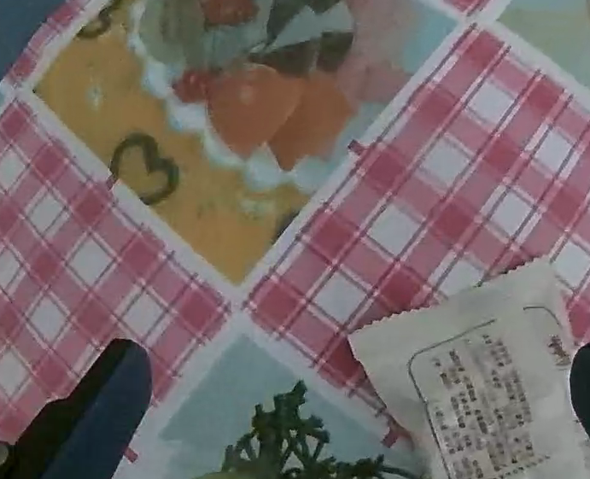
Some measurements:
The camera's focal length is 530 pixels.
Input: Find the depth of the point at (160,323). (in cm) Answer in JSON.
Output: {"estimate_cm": 16.1}
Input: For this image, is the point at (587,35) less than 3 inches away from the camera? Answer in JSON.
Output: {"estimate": false}
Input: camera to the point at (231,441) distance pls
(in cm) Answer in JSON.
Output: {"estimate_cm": 15.3}
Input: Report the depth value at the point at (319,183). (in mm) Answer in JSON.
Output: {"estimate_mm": 160}
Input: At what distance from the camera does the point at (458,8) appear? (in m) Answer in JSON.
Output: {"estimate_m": 0.161}
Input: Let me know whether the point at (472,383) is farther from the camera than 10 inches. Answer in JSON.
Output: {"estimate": false}
